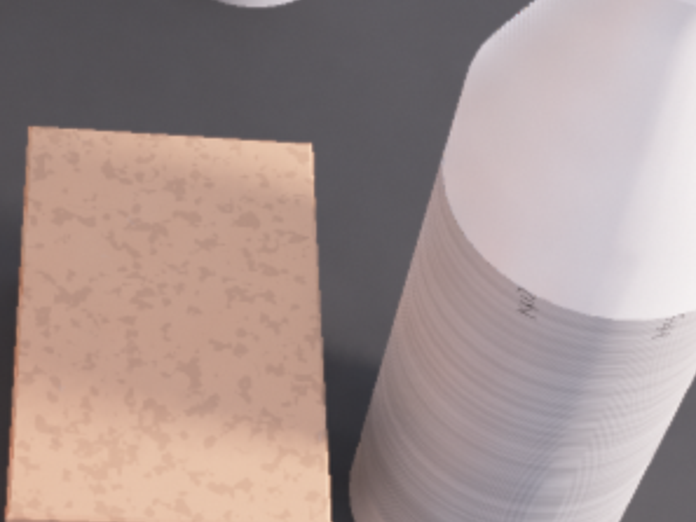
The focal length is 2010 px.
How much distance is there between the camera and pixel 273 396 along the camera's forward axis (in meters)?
0.394

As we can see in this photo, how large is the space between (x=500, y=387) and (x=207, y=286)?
0.231 ft

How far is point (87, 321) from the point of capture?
15.67 inches

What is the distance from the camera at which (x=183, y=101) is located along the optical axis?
512mm

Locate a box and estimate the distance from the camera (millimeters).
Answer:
[165, 399], 389 millimeters

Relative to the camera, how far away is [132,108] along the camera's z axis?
0.508 meters

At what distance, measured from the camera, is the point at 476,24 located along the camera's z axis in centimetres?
54.6

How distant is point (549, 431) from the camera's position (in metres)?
0.376

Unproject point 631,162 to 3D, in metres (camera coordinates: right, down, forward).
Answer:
(0.046, -0.016, 0.328)

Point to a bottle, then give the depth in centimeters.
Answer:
(589,228), 33.3 centimeters

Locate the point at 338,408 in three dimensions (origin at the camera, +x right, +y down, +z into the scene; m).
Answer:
(-0.002, 0.034, 0.460)

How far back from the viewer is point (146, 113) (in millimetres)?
507

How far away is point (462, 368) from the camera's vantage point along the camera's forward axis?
1.228 ft
